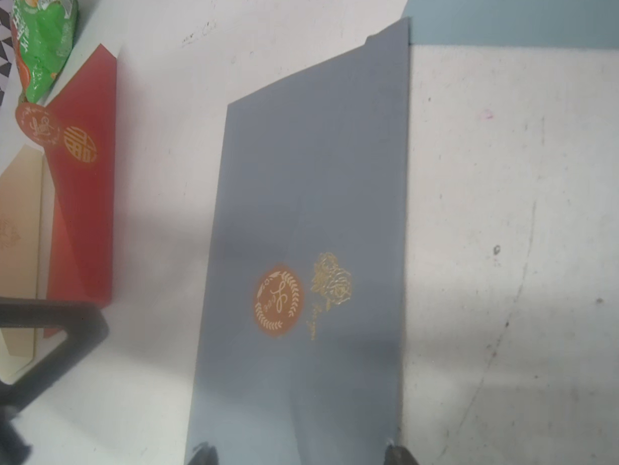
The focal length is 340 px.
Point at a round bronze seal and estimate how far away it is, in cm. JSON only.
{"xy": [279, 296], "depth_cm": 15.2}
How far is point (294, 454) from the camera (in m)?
0.135
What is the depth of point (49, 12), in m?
0.353
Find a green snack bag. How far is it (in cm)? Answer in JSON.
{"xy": [44, 2], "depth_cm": 34.9}
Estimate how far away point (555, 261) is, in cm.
9.7
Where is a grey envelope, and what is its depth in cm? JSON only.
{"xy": [296, 399], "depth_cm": 13.9}
